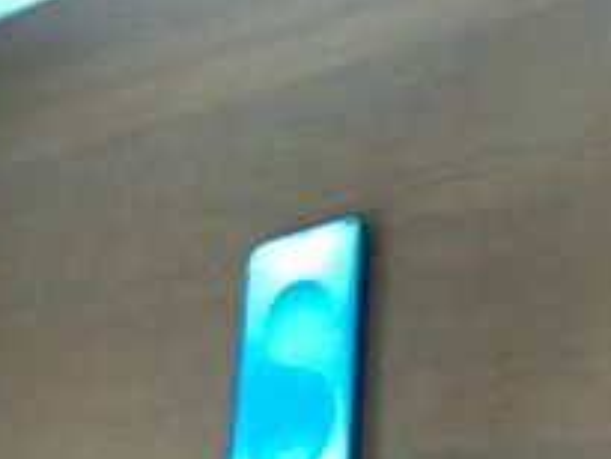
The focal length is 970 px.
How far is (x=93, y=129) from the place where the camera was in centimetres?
69.2

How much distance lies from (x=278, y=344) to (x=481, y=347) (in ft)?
0.368

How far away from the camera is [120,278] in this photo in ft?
1.995

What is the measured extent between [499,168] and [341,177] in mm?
98

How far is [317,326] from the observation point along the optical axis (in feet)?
1.563

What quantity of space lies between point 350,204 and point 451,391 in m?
0.128

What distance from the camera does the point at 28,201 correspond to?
709mm

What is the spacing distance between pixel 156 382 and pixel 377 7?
0.799 feet

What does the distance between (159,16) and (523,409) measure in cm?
41.7

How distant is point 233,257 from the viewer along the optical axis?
0.551 m

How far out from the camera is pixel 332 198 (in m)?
0.521

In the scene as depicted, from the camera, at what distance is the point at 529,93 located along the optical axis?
464 millimetres

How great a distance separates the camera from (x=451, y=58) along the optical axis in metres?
0.507

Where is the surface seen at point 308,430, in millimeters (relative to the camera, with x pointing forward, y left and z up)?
(454, -3, -94)

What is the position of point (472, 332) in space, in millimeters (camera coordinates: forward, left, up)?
(429, -76, -46)

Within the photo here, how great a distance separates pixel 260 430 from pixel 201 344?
3.18 inches

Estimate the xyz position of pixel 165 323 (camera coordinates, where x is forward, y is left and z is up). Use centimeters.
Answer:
(56.6, 7.6, -5.4)

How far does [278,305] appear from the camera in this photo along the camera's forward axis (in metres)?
0.501
